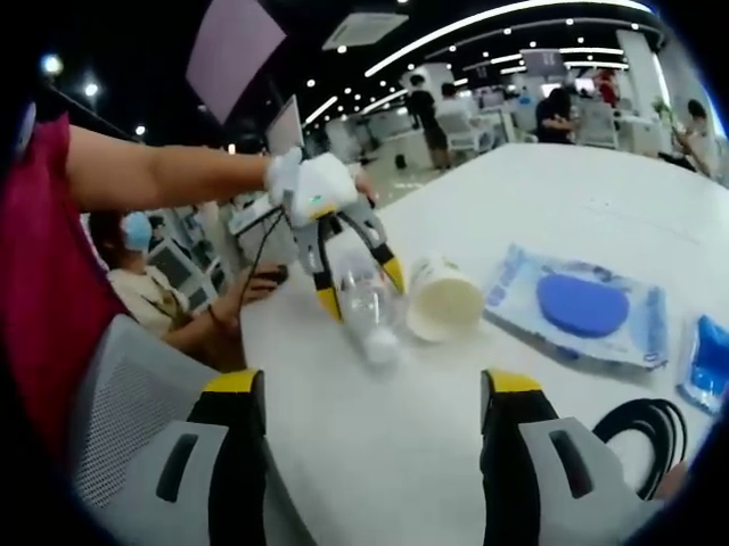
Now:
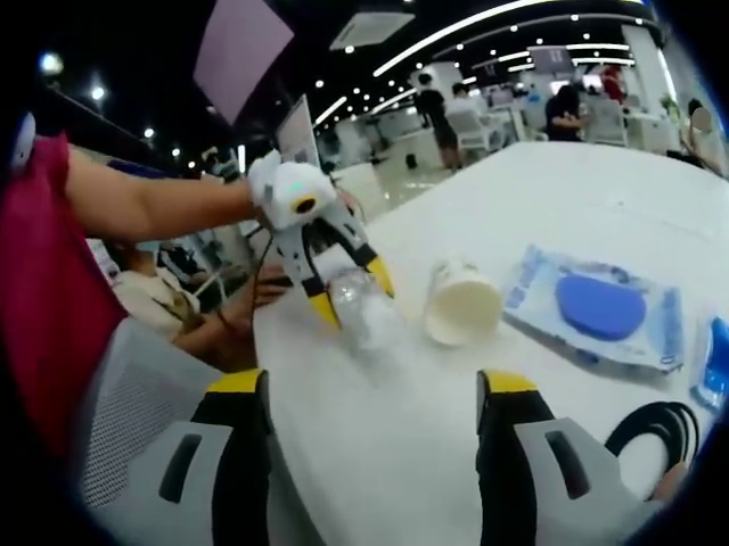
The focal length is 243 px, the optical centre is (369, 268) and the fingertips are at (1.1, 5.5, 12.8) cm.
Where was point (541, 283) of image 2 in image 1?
[522, 282]
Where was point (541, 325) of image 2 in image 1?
[521, 323]
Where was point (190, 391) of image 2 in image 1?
[180, 391]
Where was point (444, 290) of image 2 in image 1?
[426, 287]
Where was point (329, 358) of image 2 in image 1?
[326, 355]
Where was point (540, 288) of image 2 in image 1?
[521, 286]
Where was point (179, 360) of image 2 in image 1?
[170, 357]
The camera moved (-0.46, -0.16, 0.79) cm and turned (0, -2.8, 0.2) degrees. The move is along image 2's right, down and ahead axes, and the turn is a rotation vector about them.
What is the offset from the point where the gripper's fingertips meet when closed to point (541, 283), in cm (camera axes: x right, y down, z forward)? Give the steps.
In image 1: (522, 282)
Lens distortion: too large to triangulate
Depth ~ 21.2 cm
Right of the camera ~ 18.4 cm
Down from the camera ~ 1.7 cm
From the fingertips = (right, down, depth) - fingertips = (18.4, 1.7, 21.2) - (1.1, 5.5, 12.8) = (17.3, -3.8, 8.4) cm
Between the fingers? no
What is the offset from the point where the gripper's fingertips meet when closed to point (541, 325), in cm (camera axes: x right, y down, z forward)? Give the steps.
In image 1: (521, 323)
Lens distortion: too large to triangulate
Depth ~ 17.3 cm
Right of the camera ~ 15.4 cm
Down from the camera ~ 5.2 cm
From the fingertips = (right, down, depth) - fingertips = (15.4, 5.2, 17.3) - (1.1, 5.5, 12.8) = (14.3, -0.3, 4.5) cm
Between the fingers? no
